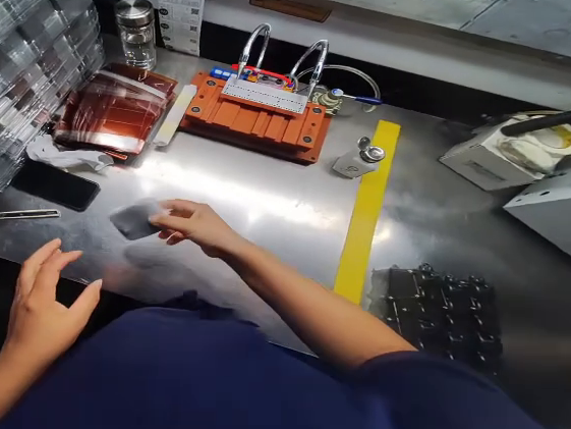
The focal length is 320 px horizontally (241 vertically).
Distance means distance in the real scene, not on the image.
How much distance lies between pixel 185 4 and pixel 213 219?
1.778ft

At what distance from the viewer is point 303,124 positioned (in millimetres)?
642

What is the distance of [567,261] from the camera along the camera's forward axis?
94.7cm

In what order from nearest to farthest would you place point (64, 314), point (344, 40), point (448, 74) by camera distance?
point (64, 314) < point (344, 40) < point (448, 74)

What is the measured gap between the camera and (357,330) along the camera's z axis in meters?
0.41

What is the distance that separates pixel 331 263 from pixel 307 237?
0.07 metres

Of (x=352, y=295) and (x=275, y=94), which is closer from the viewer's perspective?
(x=275, y=94)

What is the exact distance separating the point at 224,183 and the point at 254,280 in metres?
0.33

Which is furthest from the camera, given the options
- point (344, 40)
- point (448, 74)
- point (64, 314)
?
point (448, 74)

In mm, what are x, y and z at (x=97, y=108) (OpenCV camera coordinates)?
(-403, -303, 591)

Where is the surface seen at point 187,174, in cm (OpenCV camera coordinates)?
(-19.8, -10.5, 64.1)

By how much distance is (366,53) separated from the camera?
63.9cm

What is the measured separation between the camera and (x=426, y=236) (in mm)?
797

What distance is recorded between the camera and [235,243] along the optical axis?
1.267 ft

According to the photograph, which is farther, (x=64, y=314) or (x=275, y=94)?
(x=275, y=94)

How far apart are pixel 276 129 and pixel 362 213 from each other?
0.29 metres

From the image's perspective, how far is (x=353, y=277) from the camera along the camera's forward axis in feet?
2.31

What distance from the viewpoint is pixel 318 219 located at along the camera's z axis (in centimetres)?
72.4

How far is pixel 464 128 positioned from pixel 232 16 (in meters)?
0.65

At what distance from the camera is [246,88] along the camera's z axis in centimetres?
60.1

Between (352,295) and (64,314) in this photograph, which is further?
(352,295)

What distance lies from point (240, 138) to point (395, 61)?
0.36 metres

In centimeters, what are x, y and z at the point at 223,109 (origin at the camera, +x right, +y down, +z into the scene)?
(-11.4, -27.2, 60.1)
